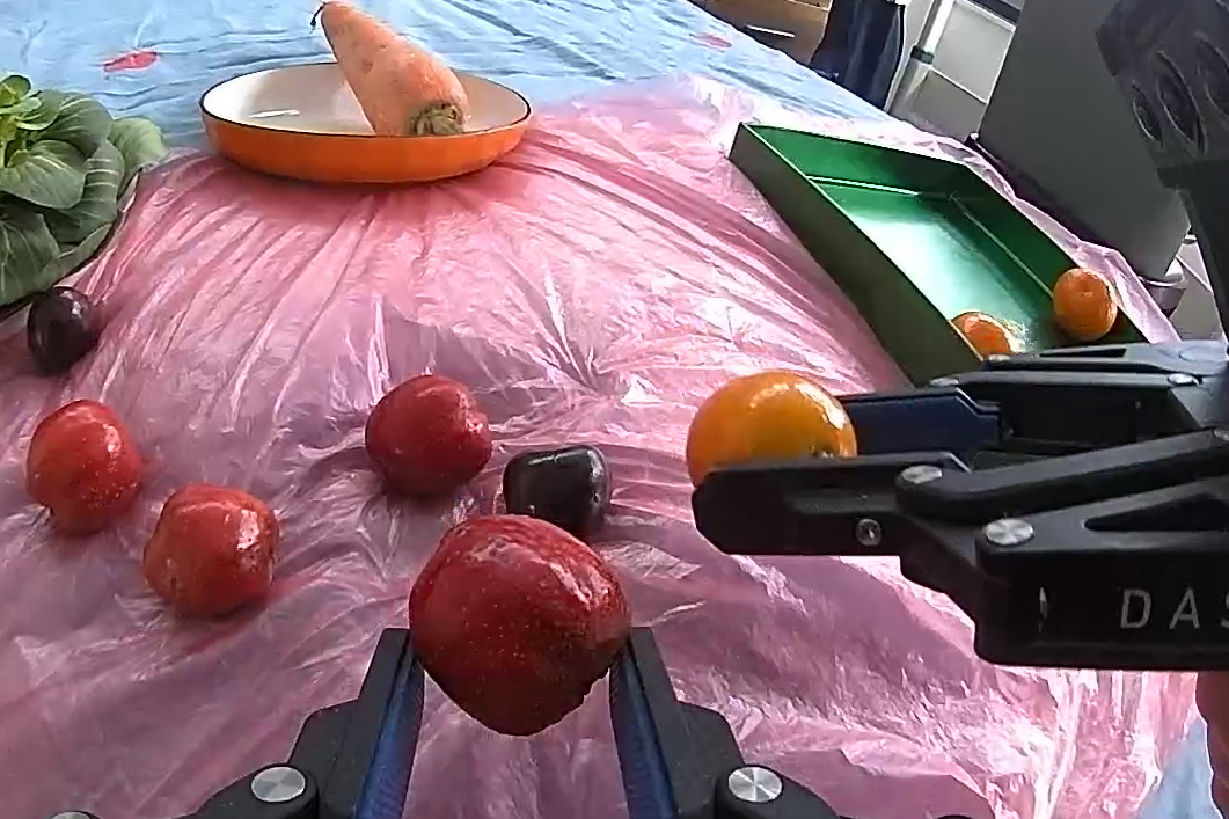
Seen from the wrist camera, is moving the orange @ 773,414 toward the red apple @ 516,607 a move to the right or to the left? left
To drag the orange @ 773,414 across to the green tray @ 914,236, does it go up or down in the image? up
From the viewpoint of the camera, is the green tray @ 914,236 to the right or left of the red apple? right
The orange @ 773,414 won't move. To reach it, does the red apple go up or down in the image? up
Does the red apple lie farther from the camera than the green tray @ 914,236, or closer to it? closer
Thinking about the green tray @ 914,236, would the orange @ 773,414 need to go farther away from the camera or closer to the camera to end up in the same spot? farther
